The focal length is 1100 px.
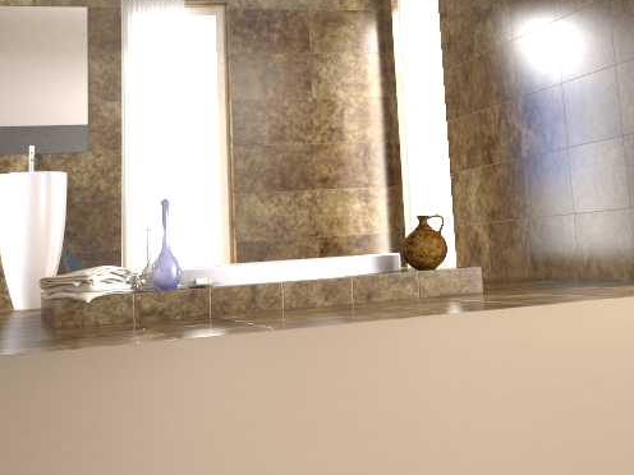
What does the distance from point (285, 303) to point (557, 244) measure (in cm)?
173

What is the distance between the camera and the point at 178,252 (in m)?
8.35

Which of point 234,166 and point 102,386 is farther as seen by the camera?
point 234,166

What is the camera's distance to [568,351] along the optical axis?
8.17 feet

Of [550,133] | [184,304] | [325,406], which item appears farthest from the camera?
[550,133]

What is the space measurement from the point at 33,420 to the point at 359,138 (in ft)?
22.4

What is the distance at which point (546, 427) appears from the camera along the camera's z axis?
1.55 m

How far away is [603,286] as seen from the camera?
5197mm

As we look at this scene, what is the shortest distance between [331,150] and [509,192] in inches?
89.3

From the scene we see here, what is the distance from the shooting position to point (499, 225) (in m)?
6.92

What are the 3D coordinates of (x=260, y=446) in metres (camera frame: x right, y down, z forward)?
(-0.07, 0.28, 1.60)

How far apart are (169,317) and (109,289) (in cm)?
29

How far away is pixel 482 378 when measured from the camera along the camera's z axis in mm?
2140

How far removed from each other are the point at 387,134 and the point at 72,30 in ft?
8.35

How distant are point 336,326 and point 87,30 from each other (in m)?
5.04

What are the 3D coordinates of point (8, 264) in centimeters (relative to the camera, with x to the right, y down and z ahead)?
(-204, 15, 778)

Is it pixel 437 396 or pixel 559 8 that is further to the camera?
pixel 559 8

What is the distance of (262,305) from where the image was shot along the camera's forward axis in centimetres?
527

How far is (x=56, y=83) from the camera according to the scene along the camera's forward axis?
8.18 m

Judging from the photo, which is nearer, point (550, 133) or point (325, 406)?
point (325, 406)

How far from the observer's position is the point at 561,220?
6102 mm

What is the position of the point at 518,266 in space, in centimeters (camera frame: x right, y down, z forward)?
(120, 17, 670)

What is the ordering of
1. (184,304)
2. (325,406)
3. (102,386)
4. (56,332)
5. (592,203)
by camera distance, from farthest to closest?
(592,203) > (184,304) > (56,332) > (102,386) > (325,406)
